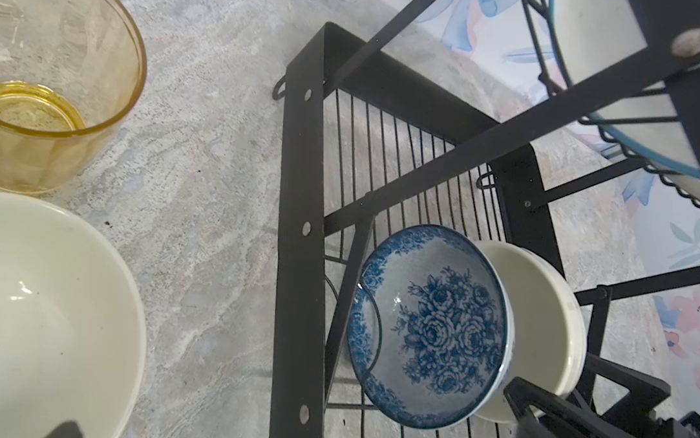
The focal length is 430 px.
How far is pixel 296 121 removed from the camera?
0.31 meters

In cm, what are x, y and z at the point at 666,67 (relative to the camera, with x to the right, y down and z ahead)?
(9.6, -4.4, 14.5)

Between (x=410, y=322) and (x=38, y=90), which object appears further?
(x=410, y=322)

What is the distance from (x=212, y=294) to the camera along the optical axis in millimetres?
271

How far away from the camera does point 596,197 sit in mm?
740

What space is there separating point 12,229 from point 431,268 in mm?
257

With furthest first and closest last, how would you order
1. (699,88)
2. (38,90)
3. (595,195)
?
1. (595,195)
2. (38,90)
3. (699,88)

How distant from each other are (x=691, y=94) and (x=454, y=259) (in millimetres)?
184

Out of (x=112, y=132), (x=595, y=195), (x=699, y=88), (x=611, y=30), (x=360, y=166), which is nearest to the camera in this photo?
(x=699, y=88)

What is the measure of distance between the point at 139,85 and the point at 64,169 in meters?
0.05

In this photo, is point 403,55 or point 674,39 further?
point 403,55

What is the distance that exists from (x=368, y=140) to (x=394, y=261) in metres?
0.13

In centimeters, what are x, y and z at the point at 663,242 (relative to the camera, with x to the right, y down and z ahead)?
(52.5, 3.4, 81.1)

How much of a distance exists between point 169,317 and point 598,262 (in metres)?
0.62

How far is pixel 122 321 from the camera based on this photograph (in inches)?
7.32

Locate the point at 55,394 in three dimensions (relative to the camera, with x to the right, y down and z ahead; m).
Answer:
(-0.146, 0.081, 0.202)

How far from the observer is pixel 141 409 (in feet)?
0.74

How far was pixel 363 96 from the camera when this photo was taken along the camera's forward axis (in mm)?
383

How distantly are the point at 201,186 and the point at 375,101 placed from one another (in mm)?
179

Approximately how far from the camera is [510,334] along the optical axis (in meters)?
0.27

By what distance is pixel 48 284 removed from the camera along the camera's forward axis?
0.671 ft

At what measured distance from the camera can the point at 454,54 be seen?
1.918 ft

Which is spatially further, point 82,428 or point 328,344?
point 328,344
